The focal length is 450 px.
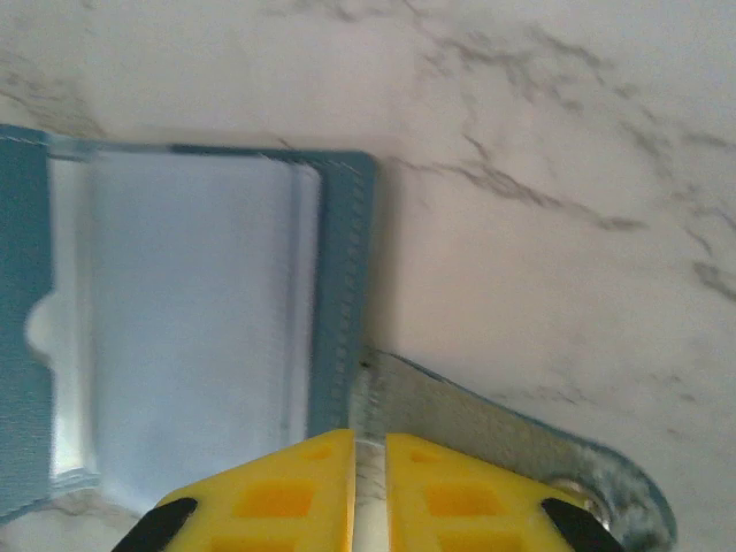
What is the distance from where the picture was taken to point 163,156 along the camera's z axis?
117mm

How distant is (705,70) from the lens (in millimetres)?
69

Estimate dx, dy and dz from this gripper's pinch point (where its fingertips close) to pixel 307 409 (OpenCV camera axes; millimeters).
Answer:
(-15, -5, 15)

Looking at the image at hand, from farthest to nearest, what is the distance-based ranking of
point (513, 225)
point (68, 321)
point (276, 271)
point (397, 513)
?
point (68, 321) > point (276, 271) > point (513, 225) > point (397, 513)

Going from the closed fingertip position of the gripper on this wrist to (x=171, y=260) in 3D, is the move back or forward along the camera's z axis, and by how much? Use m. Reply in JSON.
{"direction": "forward", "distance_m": 0.026}

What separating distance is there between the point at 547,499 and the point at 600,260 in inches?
1.60

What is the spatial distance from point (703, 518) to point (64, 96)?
18.4 centimetres

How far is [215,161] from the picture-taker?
0.362 feet

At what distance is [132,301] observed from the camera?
12.7 centimetres

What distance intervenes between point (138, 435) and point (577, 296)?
12.4cm

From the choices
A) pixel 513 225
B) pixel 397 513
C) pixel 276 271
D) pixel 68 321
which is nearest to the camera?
pixel 397 513

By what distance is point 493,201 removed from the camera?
0.085 m

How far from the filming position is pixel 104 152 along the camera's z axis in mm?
125

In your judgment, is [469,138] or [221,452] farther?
[221,452]

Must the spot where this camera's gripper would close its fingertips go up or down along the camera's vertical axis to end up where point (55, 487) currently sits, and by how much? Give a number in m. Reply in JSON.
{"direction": "down", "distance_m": 0.026}

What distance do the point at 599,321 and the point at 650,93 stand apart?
0.039 metres

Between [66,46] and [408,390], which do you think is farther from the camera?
[66,46]

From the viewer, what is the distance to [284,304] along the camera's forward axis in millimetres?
107

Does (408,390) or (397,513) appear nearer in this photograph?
(397,513)

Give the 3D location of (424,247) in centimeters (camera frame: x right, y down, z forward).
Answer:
(1.2, -0.6, 9.2)

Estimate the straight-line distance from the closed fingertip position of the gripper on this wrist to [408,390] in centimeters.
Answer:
1.5

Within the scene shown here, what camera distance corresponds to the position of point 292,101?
101 mm

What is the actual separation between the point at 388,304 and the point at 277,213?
33 mm

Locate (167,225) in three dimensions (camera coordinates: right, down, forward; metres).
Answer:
(-0.053, -0.014, 0.118)

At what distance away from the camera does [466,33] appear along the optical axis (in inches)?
3.29

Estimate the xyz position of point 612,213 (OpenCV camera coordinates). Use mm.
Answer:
(42, -11, 77)

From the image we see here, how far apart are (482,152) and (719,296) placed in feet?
0.150
